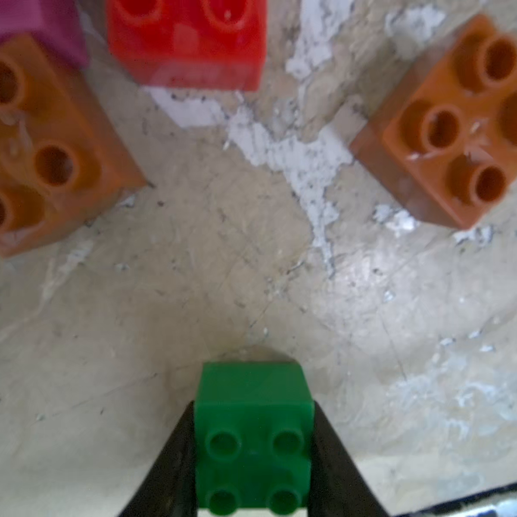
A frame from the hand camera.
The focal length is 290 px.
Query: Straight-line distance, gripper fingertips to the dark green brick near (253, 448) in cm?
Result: 1.8 cm
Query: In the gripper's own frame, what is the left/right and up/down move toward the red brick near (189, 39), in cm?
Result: left by 1.3 cm / up by 9.8 cm
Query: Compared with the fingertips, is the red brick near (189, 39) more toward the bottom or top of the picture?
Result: top
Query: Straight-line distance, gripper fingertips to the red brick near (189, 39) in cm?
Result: 9.9 cm
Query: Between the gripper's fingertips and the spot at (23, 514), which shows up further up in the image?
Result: the gripper's fingertips
